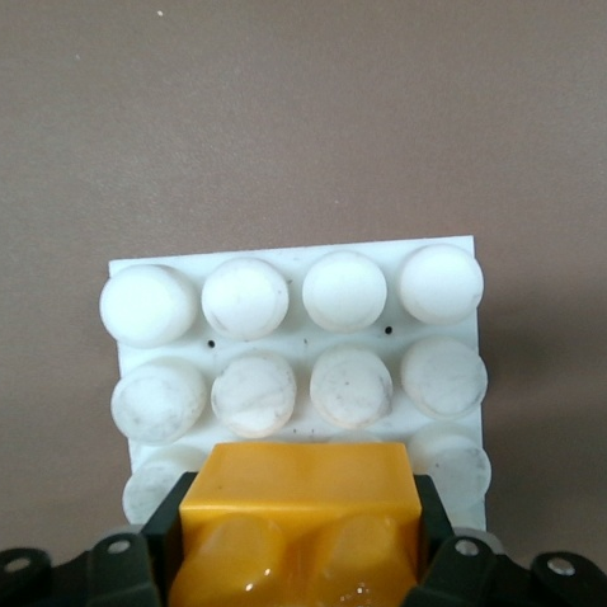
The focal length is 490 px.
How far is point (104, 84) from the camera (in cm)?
16.4
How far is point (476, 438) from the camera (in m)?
0.18
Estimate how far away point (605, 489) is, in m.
0.19
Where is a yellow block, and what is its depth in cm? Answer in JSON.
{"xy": [292, 526], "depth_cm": 11.9}
